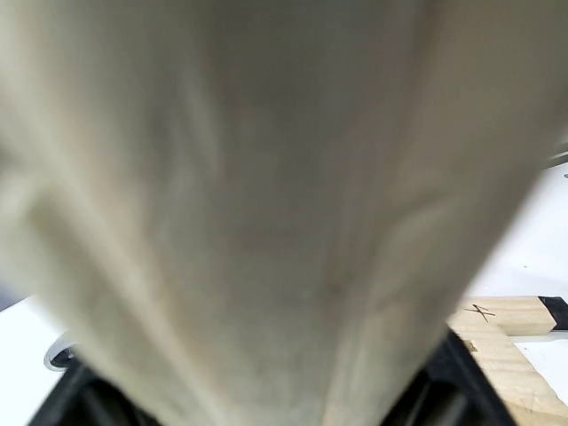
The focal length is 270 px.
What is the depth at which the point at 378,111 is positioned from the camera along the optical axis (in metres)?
0.07

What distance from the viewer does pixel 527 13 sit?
0.08 m

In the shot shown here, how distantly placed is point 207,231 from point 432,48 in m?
0.08

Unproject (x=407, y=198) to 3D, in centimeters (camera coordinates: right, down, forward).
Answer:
(2.9, -0.8, 6.4)

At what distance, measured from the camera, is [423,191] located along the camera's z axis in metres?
0.07

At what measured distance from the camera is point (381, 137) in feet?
0.23

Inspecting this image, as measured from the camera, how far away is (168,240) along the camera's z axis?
7.5 centimetres

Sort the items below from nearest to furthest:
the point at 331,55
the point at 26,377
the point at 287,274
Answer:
the point at 287,274 → the point at 331,55 → the point at 26,377

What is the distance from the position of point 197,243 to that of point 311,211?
3.0cm

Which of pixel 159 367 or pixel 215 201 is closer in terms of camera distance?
pixel 159 367

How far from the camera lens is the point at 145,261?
72 mm

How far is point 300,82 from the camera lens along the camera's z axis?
7.5 cm

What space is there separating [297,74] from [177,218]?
0.05 m

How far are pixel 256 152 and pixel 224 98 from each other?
0.02 meters

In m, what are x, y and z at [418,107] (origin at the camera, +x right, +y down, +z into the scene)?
(0.037, -0.034, 0.074)

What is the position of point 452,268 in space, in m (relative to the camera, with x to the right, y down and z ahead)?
(0.041, 0.009, 0.066)

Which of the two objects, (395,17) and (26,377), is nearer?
(395,17)

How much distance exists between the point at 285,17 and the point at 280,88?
0.057ft

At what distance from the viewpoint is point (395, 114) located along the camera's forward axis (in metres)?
0.07

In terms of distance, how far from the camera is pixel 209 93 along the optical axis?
0.268 ft

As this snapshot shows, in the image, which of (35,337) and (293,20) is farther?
(35,337)

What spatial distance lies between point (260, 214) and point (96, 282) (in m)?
0.05

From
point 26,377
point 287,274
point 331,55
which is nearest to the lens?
point 287,274
